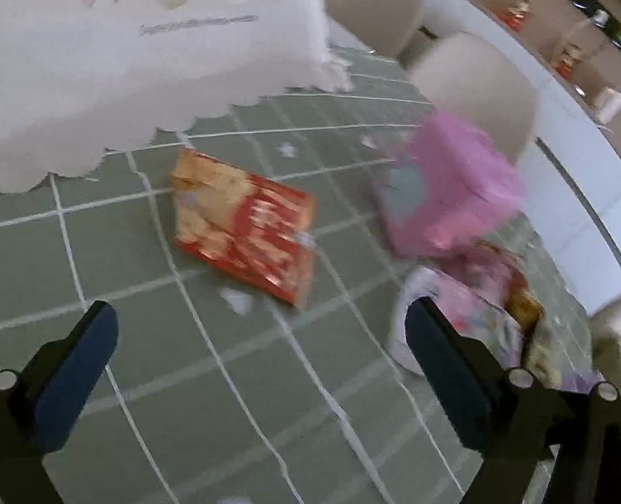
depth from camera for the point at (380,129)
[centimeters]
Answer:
About 37.3 cm from the camera.
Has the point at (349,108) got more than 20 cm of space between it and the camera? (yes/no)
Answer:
yes
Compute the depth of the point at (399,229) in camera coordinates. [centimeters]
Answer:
26.2 cm.
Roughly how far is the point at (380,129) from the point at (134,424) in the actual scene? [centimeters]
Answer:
approx 35.2 cm
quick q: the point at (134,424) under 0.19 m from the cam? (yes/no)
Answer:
yes
